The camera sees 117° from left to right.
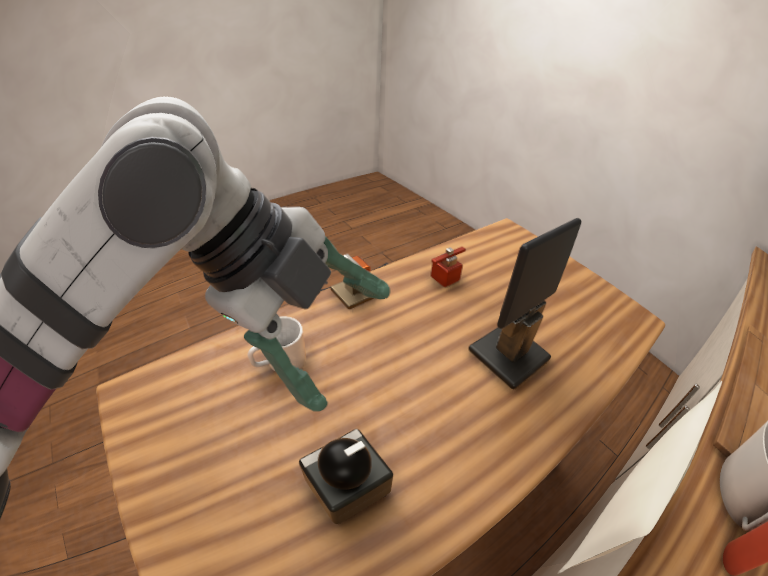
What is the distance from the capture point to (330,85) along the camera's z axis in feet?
9.514

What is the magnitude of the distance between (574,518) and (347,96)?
343.4 cm

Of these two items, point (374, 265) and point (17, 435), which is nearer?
point (17, 435)

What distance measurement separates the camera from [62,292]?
11.5 centimetres

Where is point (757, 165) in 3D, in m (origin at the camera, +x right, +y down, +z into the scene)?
(1.747, -0.573, 1.064)

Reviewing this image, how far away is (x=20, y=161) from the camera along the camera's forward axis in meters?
1.651

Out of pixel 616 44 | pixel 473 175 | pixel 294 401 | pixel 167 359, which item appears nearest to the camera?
pixel 294 401

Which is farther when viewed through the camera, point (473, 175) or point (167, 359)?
point (473, 175)

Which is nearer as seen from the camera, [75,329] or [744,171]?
[75,329]

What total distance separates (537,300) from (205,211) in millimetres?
655

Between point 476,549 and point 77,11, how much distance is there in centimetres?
366.5

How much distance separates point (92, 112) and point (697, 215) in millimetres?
3773

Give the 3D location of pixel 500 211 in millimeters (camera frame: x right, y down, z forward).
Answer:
(856, -562, 2632)

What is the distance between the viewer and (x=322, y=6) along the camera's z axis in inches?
94.84

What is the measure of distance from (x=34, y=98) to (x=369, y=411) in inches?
114.08

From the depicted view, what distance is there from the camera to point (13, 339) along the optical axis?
0.348ft

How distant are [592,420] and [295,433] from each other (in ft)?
1.909

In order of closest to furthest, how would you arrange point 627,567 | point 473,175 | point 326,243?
point 326,243 < point 627,567 < point 473,175

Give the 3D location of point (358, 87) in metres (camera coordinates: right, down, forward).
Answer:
(-0.231, -1.813, 3.063)

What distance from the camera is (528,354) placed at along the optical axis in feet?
2.501

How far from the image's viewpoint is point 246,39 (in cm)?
225.7

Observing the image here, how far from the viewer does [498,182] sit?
2.542m

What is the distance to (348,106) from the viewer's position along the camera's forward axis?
123.02 inches
